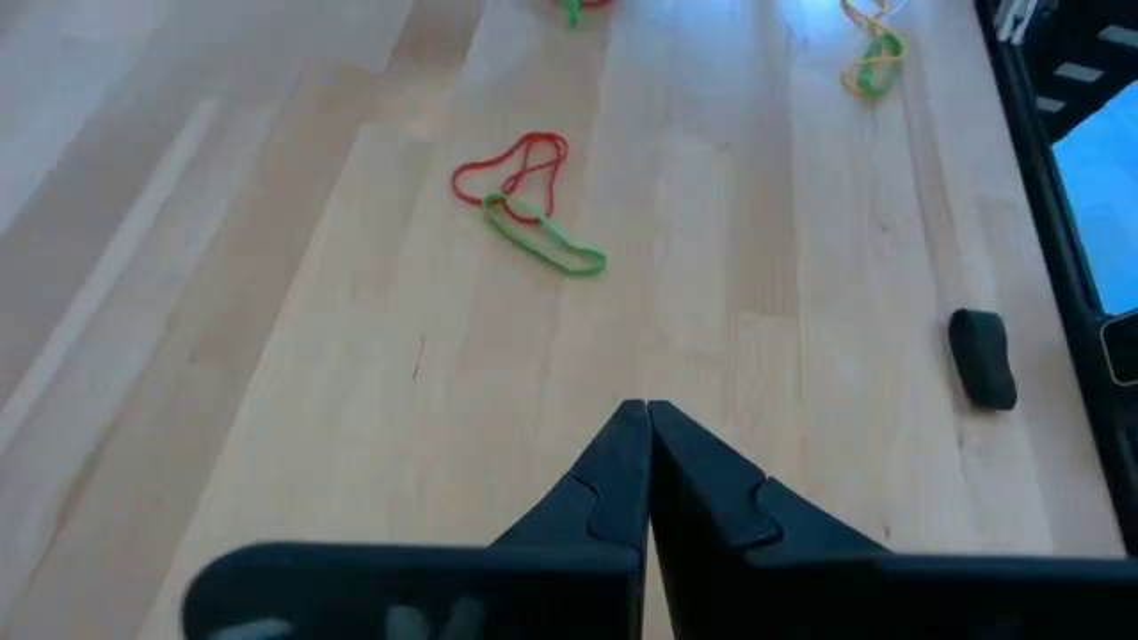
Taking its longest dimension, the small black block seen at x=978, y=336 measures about 5.9 centimeters.
